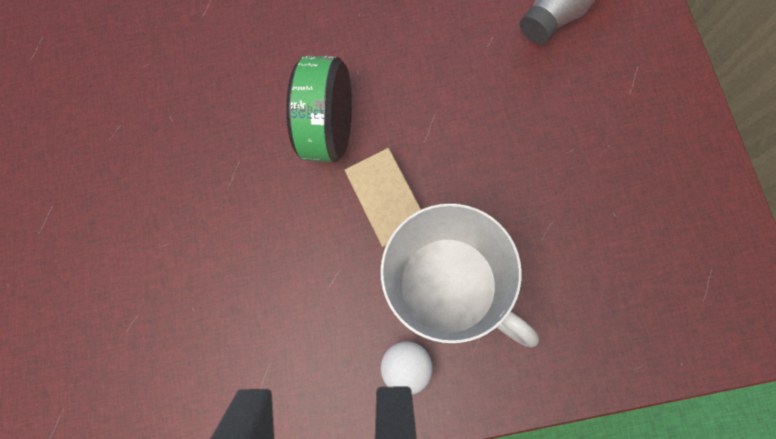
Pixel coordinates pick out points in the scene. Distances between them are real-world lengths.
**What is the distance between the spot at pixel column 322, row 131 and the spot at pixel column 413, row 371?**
about 19 cm

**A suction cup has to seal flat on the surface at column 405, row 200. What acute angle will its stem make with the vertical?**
about 0°

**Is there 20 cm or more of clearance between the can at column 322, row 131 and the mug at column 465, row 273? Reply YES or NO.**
NO

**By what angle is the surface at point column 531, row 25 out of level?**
about 90°

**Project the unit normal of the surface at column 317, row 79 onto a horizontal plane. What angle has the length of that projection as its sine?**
about 9°

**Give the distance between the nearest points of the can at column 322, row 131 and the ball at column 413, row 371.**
about 15 cm

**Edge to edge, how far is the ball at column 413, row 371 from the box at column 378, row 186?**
about 8 cm

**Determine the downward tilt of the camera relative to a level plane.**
about 76°

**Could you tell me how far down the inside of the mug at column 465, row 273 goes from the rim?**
about 10 cm

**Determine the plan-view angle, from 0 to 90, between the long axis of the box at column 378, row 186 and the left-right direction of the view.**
about 64°

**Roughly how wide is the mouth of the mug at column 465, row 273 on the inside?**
about 9 cm

